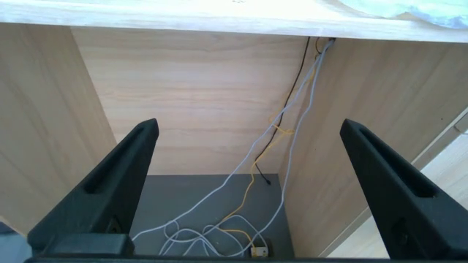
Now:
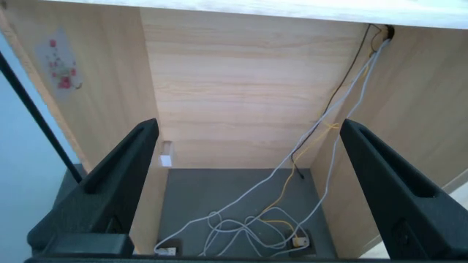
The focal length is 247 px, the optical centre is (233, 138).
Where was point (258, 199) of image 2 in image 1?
[219, 206]
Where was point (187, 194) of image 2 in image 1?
[146, 201]
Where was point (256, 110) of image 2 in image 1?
[209, 115]
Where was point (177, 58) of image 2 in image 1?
[115, 63]
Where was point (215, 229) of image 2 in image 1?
[170, 239]
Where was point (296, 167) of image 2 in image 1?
[260, 173]
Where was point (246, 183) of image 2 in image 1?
[209, 189]
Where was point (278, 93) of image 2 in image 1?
[229, 97]
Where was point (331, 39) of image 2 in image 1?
[274, 40]
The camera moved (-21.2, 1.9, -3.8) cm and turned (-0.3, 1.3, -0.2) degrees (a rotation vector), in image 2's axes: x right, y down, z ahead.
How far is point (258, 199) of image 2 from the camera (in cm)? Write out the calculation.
In image 1: (219, 206)
Lens distortion: small
With the camera's turn undone = (219, 206) rotated by (0.3, -1.3, 0.2) degrees = (213, 205)
Disparity in x = 213 - 258 = -45 px
Pixels from centre = 213 - 233 = -20 px
Depth = (focal length · move right - pixels from centre · move ahead) / disparity = (247 · (-21.2) - (-20) · (-3.8)) / (-45) = (-5236.4 - 76) / (-45) = -5312.4 / (-45) = 118.1 cm
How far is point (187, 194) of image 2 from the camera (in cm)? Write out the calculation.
In image 1: (146, 201)
Lens distortion: small
With the camera's turn undone = (146, 201) rotated by (0.3, -1.3, 0.2) degrees = (140, 200)
Disparity in x = 140 - 187 = -47 px
Pixels from centre = 140 - 233 = -93 px
Depth = (focal length · move right - pixels from centre · move ahead) / disparity = (247 · (-21.2) - (-93) · (-3.8)) / (-47) = (-5236.4 - 353.4) / (-47) = -5589.8 / (-47) = 118.9 cm
